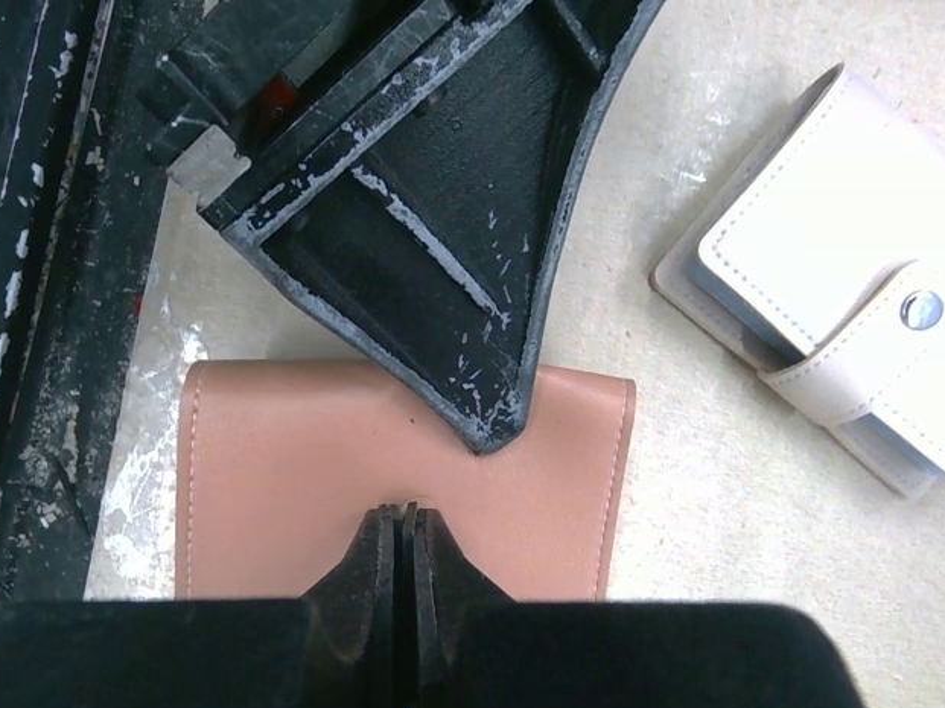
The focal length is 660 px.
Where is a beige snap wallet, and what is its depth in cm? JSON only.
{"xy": [315, 445], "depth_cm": 15.4}
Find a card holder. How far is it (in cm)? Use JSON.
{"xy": [857, 267], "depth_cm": 16.7}
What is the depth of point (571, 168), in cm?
11.5
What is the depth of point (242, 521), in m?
0.155
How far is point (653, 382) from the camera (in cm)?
19.6
